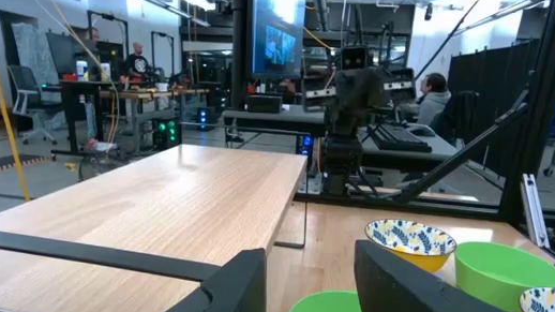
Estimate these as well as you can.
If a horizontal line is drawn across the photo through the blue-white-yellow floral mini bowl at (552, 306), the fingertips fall above it.
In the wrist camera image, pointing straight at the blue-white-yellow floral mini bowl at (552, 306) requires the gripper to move down.
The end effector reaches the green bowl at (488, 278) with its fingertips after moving 25 cm right, 18 cm down and 26 cm forward.
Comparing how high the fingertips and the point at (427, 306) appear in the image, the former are higher.
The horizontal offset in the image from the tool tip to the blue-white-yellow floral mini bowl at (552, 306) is 29 cm right.
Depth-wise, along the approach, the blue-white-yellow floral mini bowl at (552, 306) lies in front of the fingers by 21 cm.
